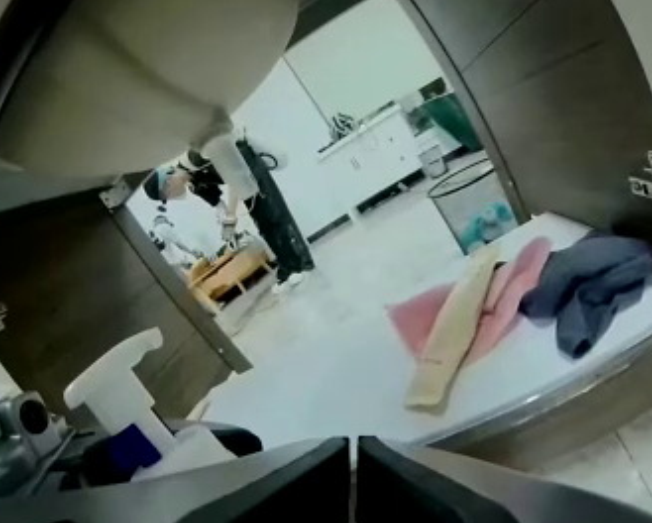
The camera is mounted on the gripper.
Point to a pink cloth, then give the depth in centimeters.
(405, 317), 34.6 centimetres
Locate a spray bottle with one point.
I can't answer that: there isn't a spray bottle in the photo.
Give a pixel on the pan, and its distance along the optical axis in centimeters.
The camera can't see the pan from here.
